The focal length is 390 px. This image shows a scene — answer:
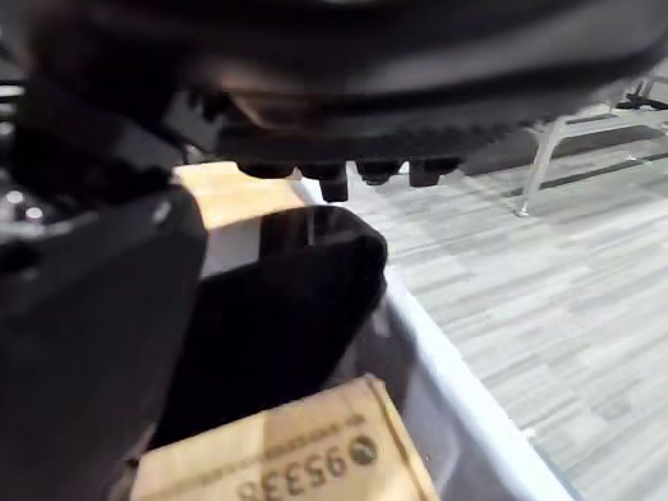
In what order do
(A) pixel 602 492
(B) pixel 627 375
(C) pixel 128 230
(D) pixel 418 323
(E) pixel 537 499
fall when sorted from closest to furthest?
(C) pixel 128 230 → (E) pixel 537 499 → (D) pixel 418 323 → (A) pixel 602 492 → (B) pixel 627 375

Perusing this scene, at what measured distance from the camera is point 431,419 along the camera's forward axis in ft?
0.51

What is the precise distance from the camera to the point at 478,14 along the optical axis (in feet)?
0.15

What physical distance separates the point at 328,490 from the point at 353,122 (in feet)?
0.35

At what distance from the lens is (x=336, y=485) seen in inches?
4.58

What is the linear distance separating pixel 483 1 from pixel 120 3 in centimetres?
4.2

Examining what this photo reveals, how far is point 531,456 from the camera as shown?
139mm

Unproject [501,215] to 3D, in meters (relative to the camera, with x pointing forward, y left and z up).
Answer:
(1.410, -0.597, 0.126)

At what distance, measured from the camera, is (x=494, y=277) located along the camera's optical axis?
1.13m

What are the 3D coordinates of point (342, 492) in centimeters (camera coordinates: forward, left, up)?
(11.5, -0.3, -7.1)

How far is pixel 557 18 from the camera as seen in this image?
0.152 feet

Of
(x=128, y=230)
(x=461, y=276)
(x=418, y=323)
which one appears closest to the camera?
(x=128, y=230)

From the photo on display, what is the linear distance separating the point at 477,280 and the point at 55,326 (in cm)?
115.0

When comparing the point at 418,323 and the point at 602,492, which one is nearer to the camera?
the point at 418,323

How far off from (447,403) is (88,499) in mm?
125

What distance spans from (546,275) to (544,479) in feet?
3.79

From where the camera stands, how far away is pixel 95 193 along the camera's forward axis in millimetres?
54

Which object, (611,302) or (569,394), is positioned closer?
(569,394)

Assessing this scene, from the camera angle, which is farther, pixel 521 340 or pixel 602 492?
pixel 521 340

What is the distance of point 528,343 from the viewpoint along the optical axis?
0.94 meters

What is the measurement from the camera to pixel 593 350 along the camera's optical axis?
3.087 feet

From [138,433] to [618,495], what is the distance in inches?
35.24

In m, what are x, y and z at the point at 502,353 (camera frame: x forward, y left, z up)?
(0.912, -0.386, -0.236)
